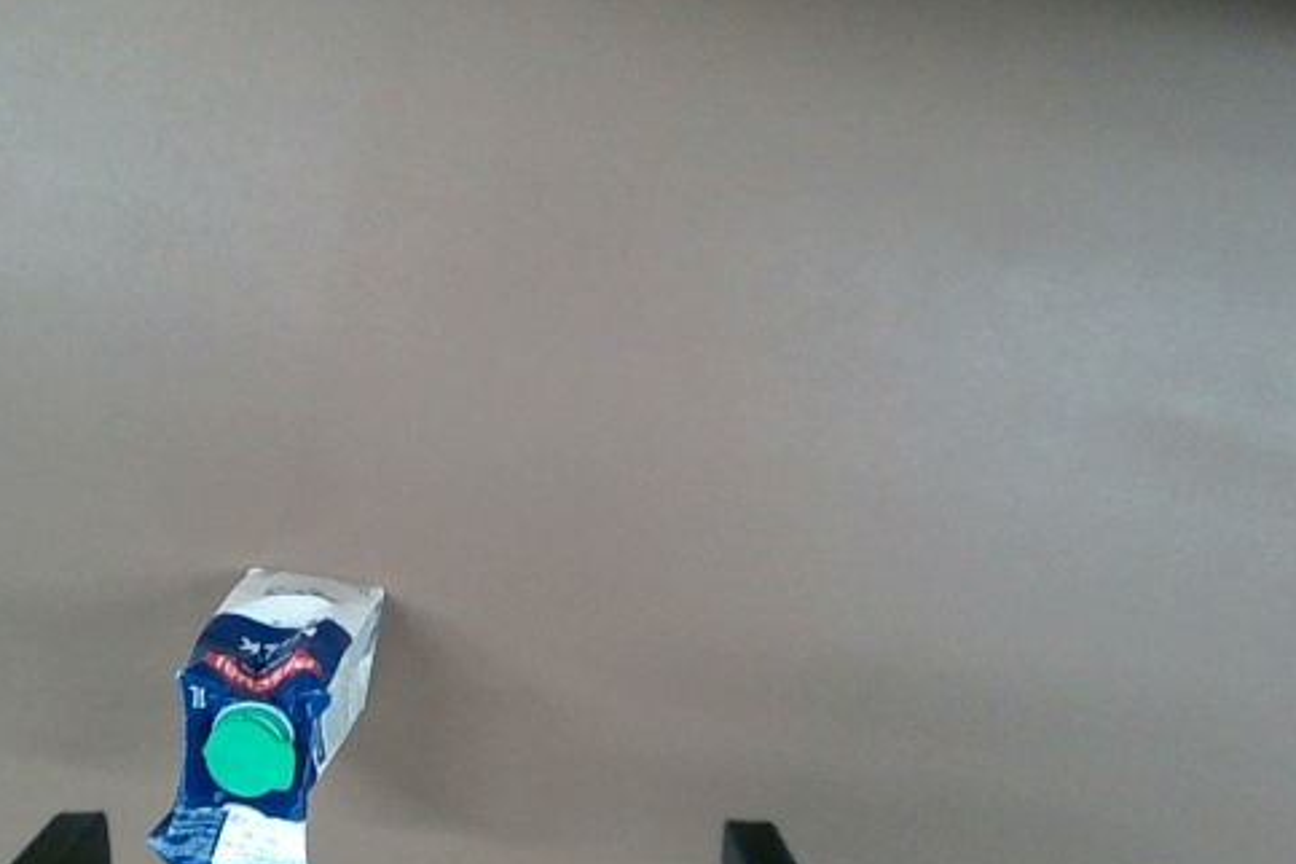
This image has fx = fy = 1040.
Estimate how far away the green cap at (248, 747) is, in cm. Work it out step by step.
Real span ≈ 3.4 cm
Edge pixels: (236, 704), (262, 791)
Span in the image = √((262 − 236)² + (791 − 704)²) = 91 px
Depth = focal length × real span ÷ span in the image = 1040 × 3.4 ÷ 91 = 38.9 cm
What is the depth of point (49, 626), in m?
0.573
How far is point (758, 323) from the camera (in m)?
0.559
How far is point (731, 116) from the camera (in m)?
0.547
